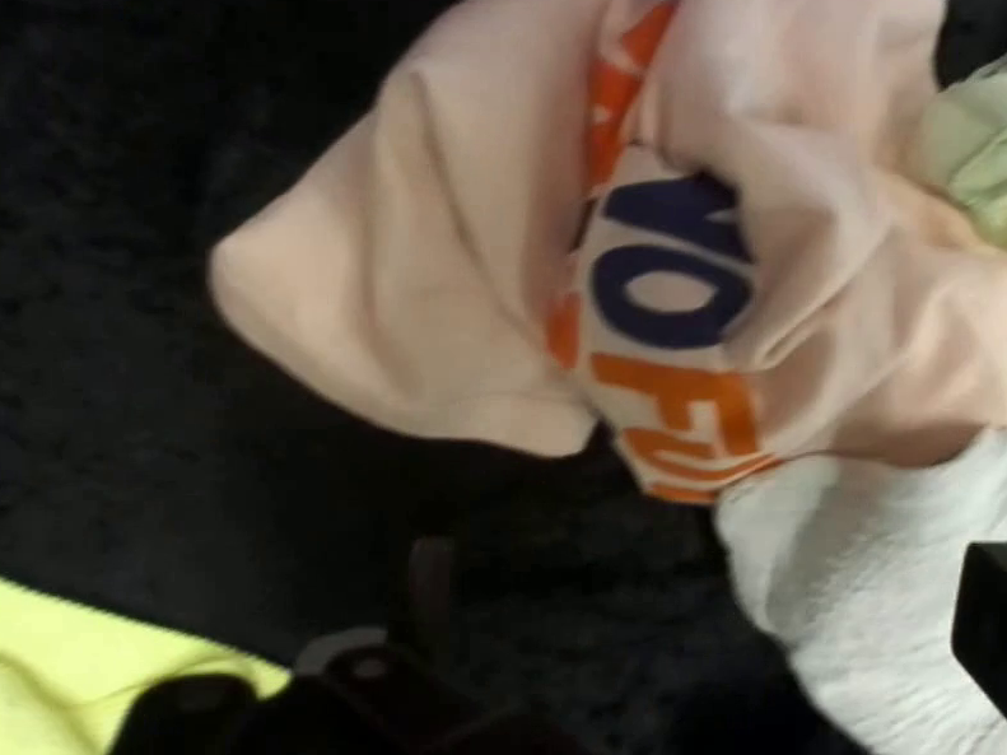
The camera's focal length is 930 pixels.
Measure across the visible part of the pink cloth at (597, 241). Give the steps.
Real size ≈ 20.0 cm
Endpoints: (224, 241), (978, 241)
Size in the image = 978 - 224 = 754 px
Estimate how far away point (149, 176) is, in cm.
26.6
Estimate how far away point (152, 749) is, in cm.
9.7
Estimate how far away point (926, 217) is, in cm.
24.6
